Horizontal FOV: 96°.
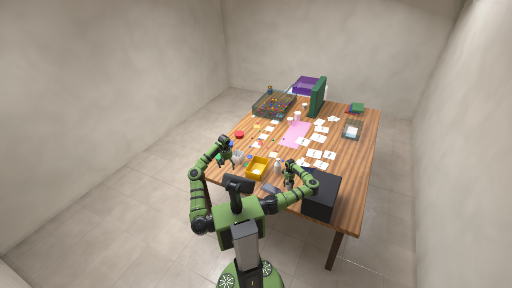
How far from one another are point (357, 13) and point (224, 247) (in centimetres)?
375.3

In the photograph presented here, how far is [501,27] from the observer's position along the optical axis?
1.809 metres

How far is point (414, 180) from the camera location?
291.3 cm

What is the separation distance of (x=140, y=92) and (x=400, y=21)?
3.846 m

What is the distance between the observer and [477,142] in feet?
5.521

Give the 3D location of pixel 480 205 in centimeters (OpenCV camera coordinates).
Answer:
(139.5, 38.2, 144.0)

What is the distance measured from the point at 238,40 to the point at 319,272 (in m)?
4.194

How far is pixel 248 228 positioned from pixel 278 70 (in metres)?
3.964

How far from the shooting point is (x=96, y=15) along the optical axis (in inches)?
101.14

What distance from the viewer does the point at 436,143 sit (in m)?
2.509

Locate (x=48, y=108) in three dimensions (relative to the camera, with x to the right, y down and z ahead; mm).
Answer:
(-2141, -366, 2392)

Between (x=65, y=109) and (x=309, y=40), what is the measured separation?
11.928 ft

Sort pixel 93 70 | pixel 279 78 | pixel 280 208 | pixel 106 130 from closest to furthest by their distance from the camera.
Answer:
pixel 280 208, pixel 93 70, pixel 106 130, pixel 279 78

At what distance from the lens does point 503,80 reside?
1576 mm

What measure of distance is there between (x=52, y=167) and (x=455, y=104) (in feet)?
14.030

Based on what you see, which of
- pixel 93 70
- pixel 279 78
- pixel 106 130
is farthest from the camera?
pixel 279 78

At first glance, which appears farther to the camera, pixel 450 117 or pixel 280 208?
pixel 450 117

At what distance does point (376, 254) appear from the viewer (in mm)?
2225

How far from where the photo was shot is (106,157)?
310.0 centimetres

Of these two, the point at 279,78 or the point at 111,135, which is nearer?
the point at 111,135

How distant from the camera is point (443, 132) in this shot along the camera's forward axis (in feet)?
7.863

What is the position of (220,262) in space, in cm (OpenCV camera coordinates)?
(-34.0, 113.5, 222.1)

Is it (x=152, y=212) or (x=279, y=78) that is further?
(x=279, y=78)
